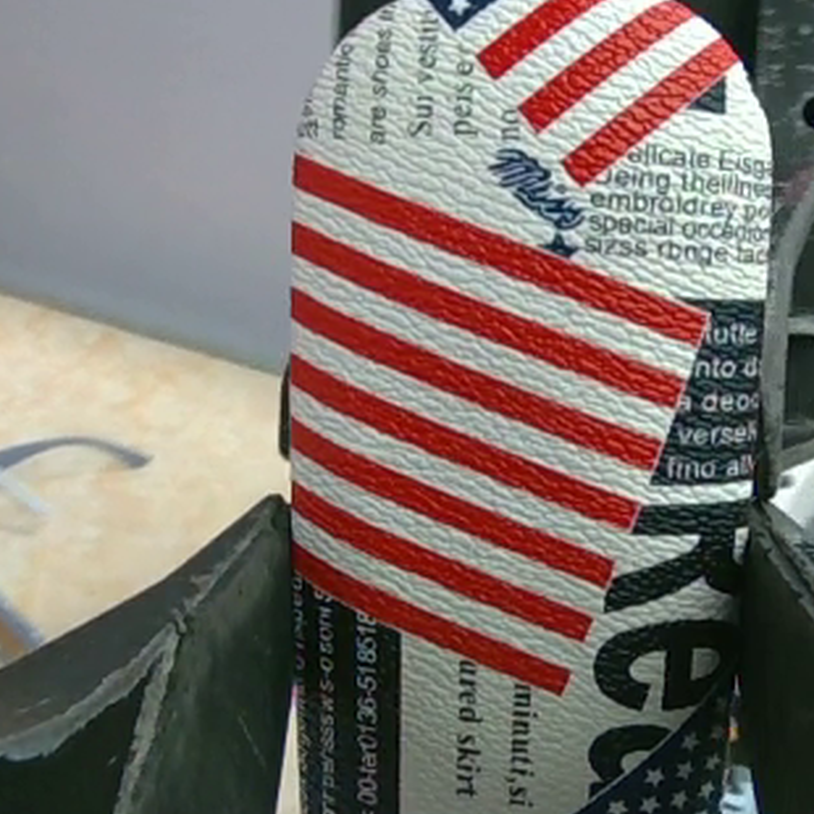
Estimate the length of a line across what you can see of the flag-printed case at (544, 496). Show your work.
Real size ≈ 5.8 cm
Edge pixels: (292, 496), (749, 496)
Size in pixels = 749 − 292 = 457 px
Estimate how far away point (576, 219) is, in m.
0.117
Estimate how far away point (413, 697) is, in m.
0.130
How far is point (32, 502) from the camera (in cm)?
60.9
